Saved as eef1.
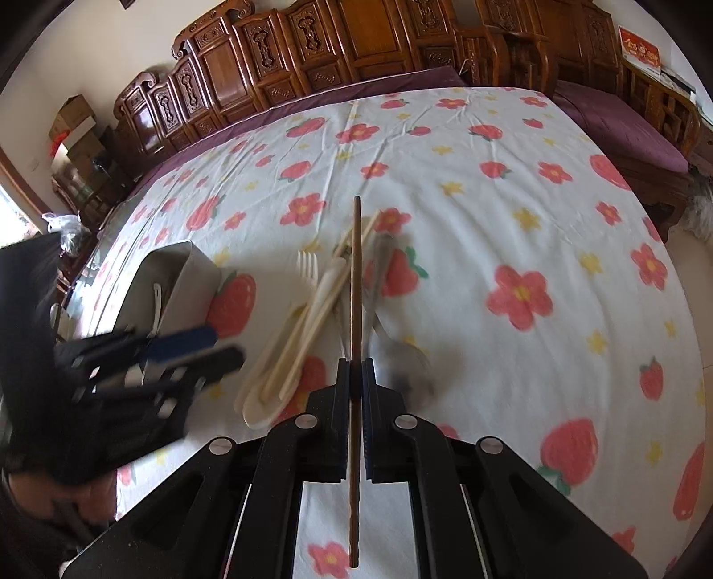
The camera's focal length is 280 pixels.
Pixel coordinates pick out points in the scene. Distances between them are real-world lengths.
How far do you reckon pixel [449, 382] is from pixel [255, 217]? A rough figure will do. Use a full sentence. The direct distance between pixel [449, 382] and pixel [255, 217] works out to 29 centimetres.
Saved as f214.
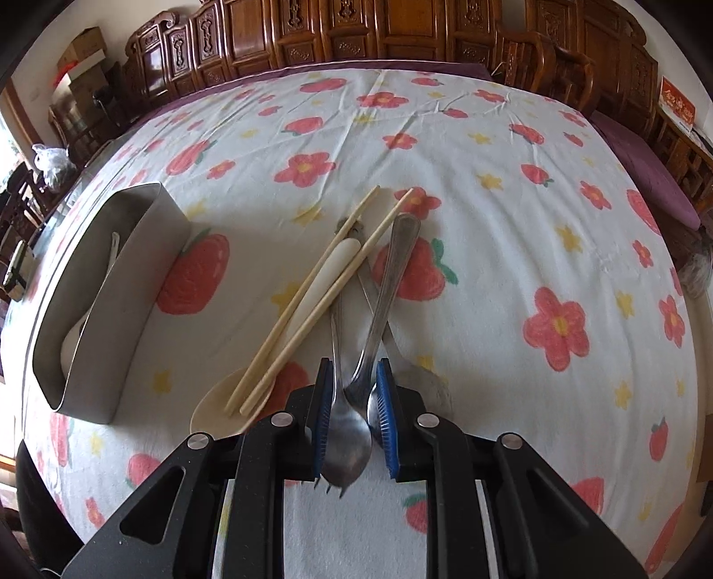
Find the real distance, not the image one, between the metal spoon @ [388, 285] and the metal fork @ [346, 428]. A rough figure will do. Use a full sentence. The actual distance between the metal spoon @ [388, 285] and the metal fork @ [346, 428] is close to 9 centimetres.
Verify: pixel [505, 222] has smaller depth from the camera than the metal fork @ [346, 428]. Nope.
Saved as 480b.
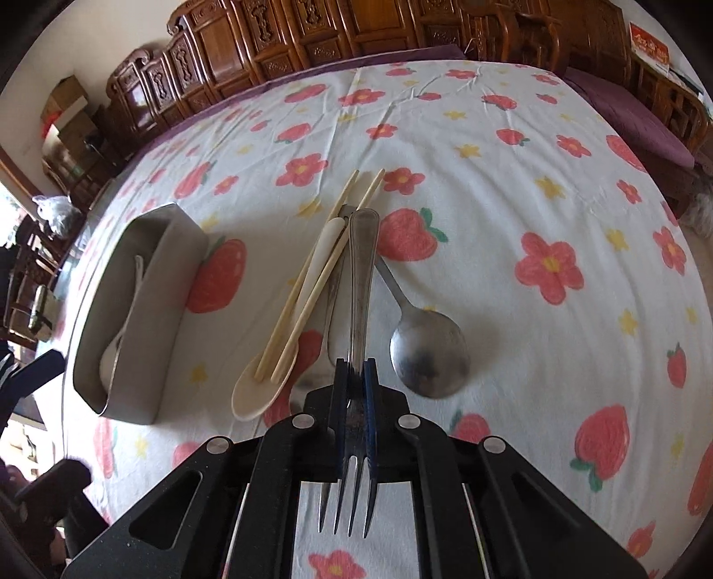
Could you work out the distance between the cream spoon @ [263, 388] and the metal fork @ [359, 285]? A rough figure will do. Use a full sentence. Going straight from the cream spoon @ [263, 388] to the metal fork @ [359, 285] covers 9 centimetres.
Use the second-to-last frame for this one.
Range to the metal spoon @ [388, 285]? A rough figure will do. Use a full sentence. The metal spoon @ [388, 285] appears at a camera distance of 17 centimetres.
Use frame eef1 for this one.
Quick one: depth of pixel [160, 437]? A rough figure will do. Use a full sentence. Pixel [160, 437] has a depth from the camera of 8 centimetres.
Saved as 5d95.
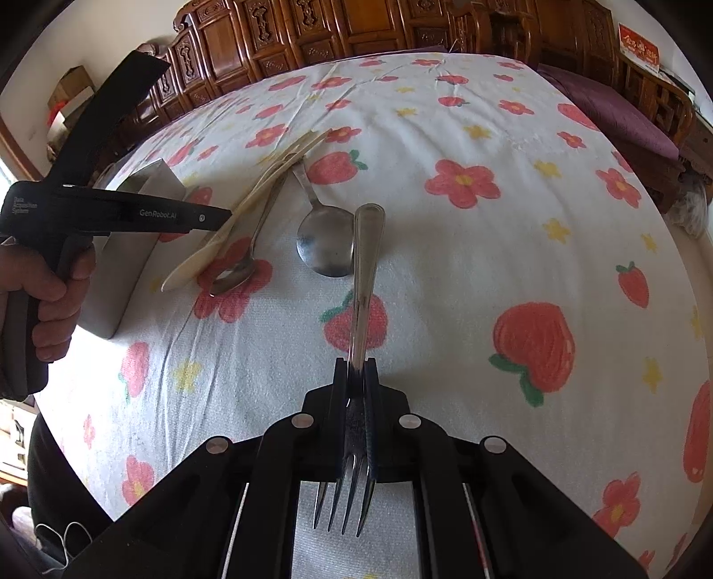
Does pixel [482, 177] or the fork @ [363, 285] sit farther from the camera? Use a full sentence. Comparing the fork @ [363, 285] and pixel [482, 177], the more distant object is pixel [482, 177].
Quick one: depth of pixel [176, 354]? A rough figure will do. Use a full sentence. The z-distance from the camera to pixel [176, 354] is 16 centimetres.
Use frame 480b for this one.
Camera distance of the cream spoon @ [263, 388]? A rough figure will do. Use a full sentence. The cream spoon @ [263, 388] appears at a camera distance of 16 centimetres.
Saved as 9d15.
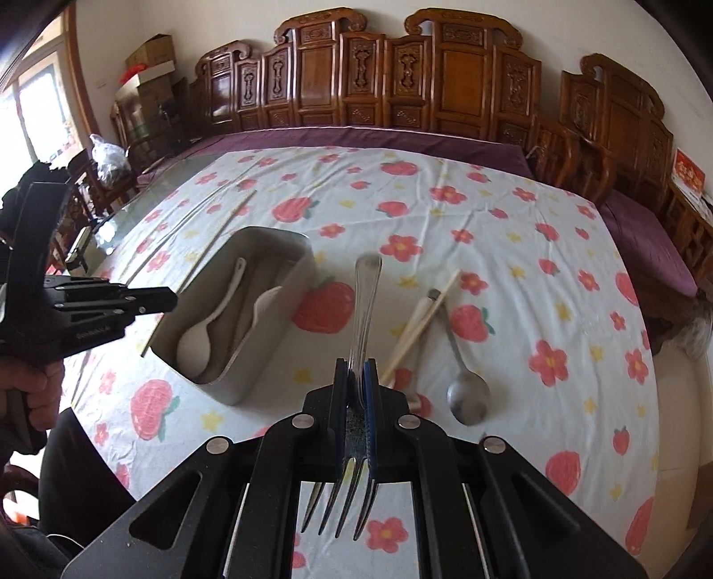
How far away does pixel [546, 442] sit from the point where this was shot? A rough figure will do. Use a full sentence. The estimated depth of pixel [546, 442] from the camera is 19 centimetres.
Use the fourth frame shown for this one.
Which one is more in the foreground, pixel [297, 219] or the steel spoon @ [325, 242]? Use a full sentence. Checking pixel [297, 219] against the steel spoon @ [325, 242], the one with less depth is the steel spoon @ [325, 242].
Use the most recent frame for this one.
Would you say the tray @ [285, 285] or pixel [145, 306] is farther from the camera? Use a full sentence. Between pixel [145, 306] and the tray @ [285, 285], the one that lies farther from the camera is the tray @ [285, 285].
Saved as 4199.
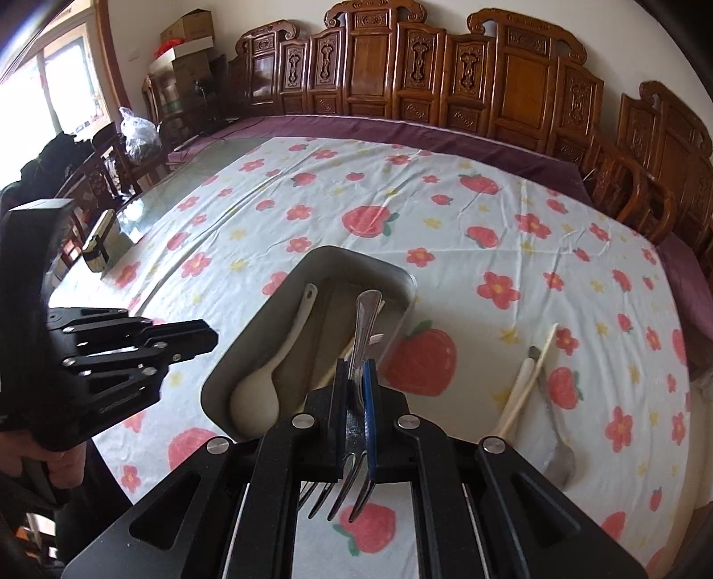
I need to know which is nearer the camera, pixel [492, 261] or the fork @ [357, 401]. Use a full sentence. Of pixel [492, 261] and the fork @ [357, 401], nearest the camera position is the fork @ [357, 401].
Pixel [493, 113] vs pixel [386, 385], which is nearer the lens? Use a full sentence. Of the two, pixel [493, 113] and pixel [386, 385], the one nearest the camera is pixel [386, 385].
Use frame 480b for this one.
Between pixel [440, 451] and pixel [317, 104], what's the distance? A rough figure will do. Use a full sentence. The 3D distance between pixel [440, 451] and pixel [317, 104] comes to 44 centimetres.
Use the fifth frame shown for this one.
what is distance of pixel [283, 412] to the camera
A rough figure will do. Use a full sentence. The depth of pixel [283, 412] is 24 centimetres.
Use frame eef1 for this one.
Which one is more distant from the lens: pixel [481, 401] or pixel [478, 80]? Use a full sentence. Of pixel [481, 401] and pixel [478, 80], the more distant from the viewpoint is pixel [478, 80].
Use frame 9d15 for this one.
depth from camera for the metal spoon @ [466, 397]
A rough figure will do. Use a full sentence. The estimated depth of the metal spoon @ [466, 397] from the camera is 23 centimetres.
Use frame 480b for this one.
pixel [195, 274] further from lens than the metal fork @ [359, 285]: Yep.
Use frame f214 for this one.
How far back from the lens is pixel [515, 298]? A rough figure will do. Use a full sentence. Measured from the camera, pixel [515, 298] is 15 centimetres away.
